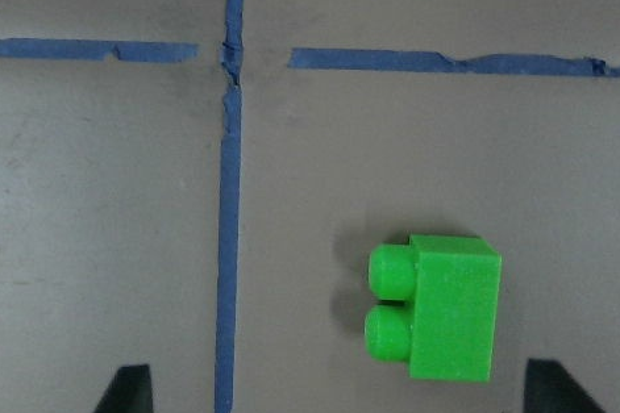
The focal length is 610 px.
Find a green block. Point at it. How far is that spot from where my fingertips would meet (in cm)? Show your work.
Where the fingertips would meet: at (334, 376), depth: about 16.0 cm
Green block: at (437, 282), depth: about 28.1 cm
Forward = object depth - fingertip depth = 28.1 - 16.0 = 12.1 cm
Right of the fingertips: about 5.6 cm
Down from the fingertips: about 0.0 cm
Straight-line distance = sqrt(forward^2 + right^2 + down^2) = sqrt(12.1^2 + 5.6^2 + 0.0^2) = 13.3 cm
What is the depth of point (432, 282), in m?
0.281
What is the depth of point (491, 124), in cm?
30.2
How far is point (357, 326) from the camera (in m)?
0.321
